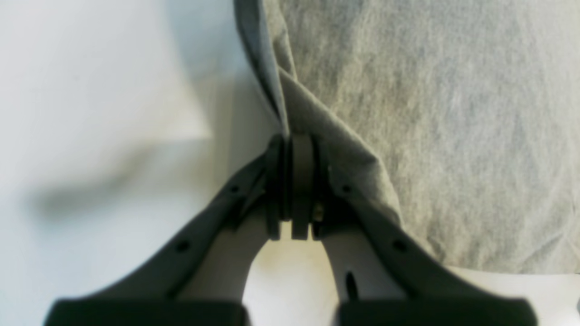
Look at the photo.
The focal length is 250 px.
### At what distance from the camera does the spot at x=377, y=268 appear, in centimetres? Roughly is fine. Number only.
6

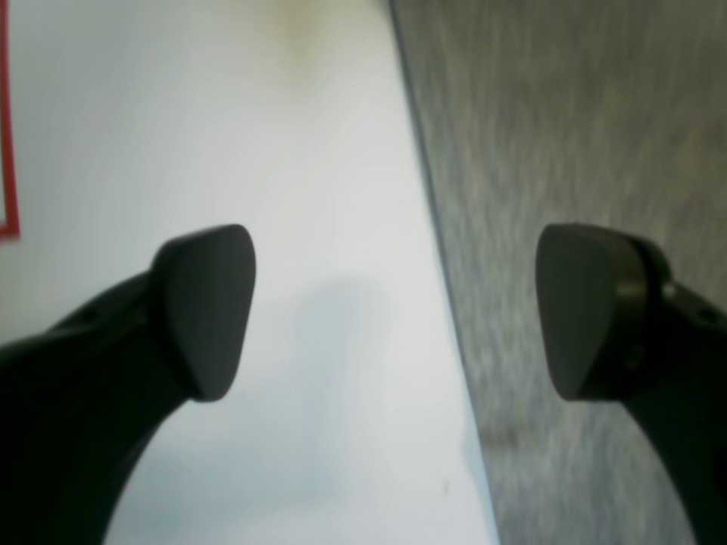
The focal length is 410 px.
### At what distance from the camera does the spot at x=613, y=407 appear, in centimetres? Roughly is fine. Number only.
16

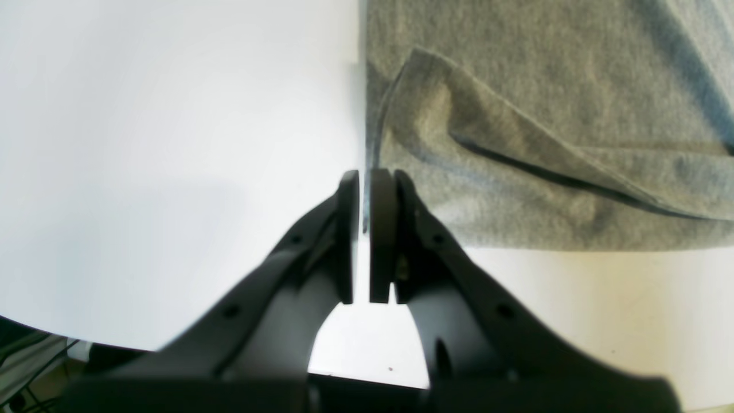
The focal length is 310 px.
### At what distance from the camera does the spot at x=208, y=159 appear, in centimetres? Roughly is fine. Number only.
18

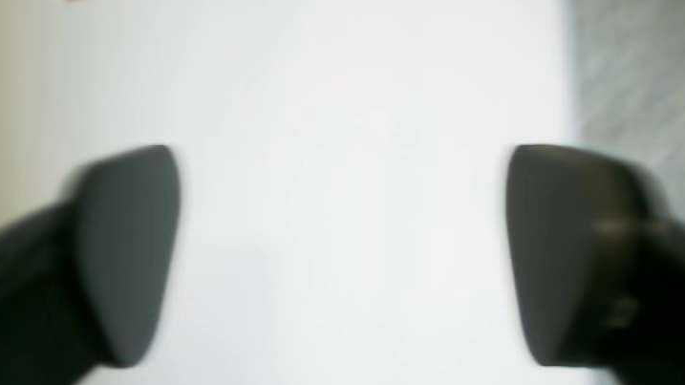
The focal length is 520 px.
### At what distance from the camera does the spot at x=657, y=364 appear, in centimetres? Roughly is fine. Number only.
7

